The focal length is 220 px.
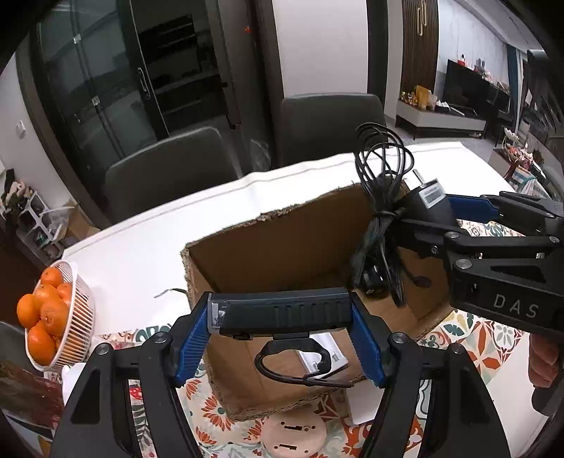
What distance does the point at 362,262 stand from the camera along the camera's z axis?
0.11 metres

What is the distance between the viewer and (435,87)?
174.2cm

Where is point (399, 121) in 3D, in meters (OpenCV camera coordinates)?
(1.465, -1.442, 2.056)

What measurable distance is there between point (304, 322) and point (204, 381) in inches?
8.95

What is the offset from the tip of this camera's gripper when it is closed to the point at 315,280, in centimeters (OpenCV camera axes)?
(4.9, 2.2, 15.9)

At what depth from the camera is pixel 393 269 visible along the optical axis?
0.333ft

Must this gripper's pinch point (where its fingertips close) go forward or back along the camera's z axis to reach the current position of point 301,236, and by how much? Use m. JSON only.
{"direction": "forward", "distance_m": 0.087}

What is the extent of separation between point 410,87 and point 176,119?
3.06 metres

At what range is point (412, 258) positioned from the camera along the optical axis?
0.22 m

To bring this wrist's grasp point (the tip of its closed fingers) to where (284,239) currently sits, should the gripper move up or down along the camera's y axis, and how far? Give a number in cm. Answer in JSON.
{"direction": "up", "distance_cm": 3.5}

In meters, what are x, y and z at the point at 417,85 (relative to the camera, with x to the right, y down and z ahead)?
(1.546, -1.727, 1.592)

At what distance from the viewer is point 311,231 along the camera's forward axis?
0.22 meters

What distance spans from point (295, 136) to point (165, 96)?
8.735 feet

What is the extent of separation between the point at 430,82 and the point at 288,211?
10.250 feet

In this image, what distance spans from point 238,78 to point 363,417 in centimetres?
153.4

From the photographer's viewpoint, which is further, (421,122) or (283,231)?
(421,122)

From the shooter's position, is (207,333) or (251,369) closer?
(207,333)

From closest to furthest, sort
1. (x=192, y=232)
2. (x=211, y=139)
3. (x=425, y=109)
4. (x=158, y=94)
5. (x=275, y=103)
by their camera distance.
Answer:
(x=192, y=232) < (x=211, y=139) < (x=275, y=103) < (x=425, y=109) < (x=158, y=94)

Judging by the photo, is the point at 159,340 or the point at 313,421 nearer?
the point at 159,340

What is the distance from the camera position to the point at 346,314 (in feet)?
0.30

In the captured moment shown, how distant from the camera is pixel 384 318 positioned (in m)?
0.25

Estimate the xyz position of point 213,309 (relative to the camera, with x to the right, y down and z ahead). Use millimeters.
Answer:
(-31, 33, 94)

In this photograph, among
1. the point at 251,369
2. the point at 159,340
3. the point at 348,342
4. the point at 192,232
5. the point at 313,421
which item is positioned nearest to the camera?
the point at 159,340

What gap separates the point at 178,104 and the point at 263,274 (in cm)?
304.0

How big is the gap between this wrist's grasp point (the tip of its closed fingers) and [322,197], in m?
0.10

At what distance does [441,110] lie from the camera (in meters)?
1.69

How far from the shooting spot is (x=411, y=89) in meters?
1.77
